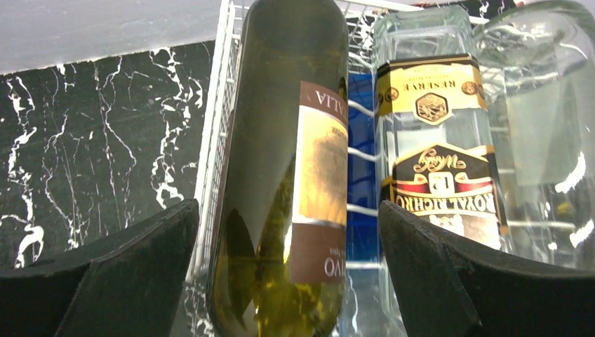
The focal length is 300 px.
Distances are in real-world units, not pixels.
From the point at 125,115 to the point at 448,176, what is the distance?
314 mm

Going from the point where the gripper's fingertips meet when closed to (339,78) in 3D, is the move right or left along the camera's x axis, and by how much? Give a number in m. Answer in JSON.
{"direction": "right", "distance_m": 0.029}

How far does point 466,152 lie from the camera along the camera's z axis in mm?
166

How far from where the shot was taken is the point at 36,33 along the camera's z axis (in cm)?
28.8

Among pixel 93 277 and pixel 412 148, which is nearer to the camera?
pixel 93 277

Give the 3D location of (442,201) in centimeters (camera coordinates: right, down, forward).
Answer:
(8.0, 1.6, 16.1)

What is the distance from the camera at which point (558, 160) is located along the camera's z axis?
0.18 m

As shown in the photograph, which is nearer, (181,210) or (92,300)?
(92,300)

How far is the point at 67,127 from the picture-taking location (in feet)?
1.02

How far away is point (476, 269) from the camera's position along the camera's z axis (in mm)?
73

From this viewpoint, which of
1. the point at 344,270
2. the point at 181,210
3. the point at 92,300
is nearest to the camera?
the point at 92,300

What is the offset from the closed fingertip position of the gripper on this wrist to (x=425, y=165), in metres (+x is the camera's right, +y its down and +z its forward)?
(0.076, -0.021, 0.018)

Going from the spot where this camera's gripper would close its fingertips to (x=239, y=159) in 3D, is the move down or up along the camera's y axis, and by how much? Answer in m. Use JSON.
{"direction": "up", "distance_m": 0.024}

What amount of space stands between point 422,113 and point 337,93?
5.2cm

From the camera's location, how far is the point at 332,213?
0.15 m

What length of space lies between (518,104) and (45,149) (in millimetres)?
413

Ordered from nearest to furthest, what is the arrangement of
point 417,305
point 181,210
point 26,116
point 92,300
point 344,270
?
point 92,300
point 417,305
point 181,210
point 344,270
point 26,116

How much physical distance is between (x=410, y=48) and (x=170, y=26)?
0.858 feet

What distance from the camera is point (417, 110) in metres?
0.18

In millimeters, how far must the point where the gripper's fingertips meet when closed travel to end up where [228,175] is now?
35

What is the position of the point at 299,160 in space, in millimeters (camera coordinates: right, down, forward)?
(4, -5, 146)

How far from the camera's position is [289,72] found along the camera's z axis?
0.16 m

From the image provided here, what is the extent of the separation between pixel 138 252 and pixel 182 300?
8.90 inches

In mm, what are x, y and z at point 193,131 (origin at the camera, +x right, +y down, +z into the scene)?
(-107, -43, 329)

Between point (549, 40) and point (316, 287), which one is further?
point (549, 40)

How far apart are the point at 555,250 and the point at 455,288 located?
15.6cm

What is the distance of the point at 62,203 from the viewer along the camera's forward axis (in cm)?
29.2
